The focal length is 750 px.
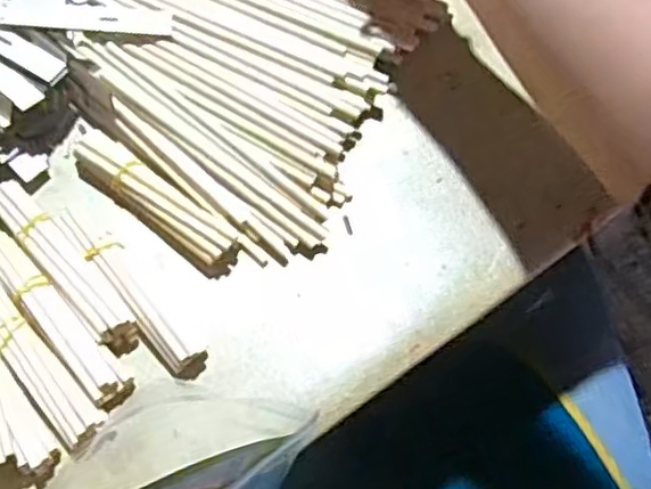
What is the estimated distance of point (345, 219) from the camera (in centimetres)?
40.5

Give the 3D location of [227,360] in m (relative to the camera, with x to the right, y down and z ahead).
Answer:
(-0.052, 0.058, 0.377)

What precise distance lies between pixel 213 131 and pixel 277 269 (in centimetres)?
8.1

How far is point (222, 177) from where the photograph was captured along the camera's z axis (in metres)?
0.39

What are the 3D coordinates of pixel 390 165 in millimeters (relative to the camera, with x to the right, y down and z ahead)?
(33, -43, 417)

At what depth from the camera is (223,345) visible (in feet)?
1.25

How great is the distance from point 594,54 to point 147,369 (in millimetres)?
244

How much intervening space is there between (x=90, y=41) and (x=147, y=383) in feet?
0.60

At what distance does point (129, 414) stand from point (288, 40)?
0.21 meters

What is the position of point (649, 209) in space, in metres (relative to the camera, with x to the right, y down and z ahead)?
(0.126, -0.014, 0.319)

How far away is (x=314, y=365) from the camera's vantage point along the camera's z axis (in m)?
0.38

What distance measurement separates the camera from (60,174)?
0.40m

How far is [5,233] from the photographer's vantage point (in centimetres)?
37.1

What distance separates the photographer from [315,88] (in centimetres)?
40.3

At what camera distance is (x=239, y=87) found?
40.0 centimetres

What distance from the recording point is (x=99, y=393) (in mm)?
350

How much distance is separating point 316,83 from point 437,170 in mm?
80
